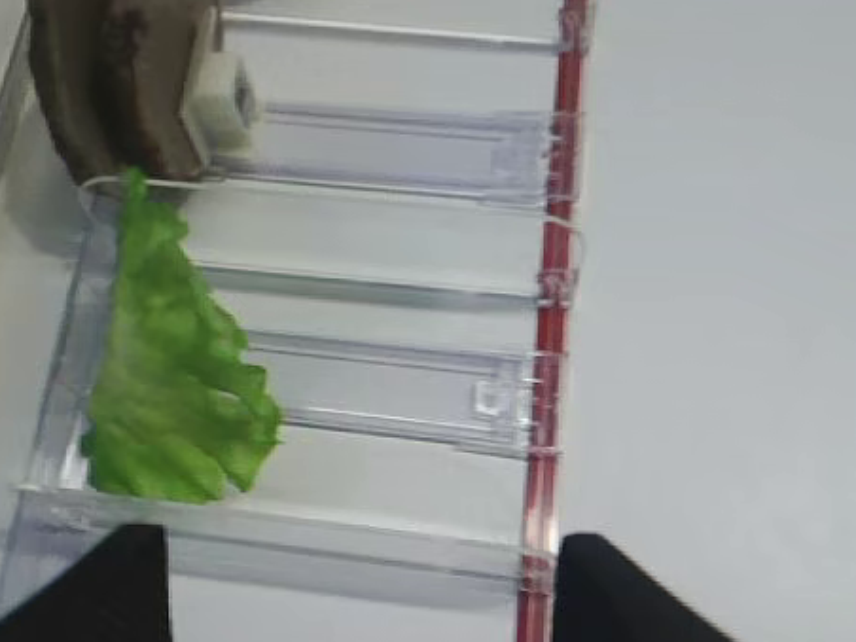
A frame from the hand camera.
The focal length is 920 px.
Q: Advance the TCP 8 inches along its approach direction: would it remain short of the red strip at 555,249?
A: Yes
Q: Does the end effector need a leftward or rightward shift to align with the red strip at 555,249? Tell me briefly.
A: Right, that's it.
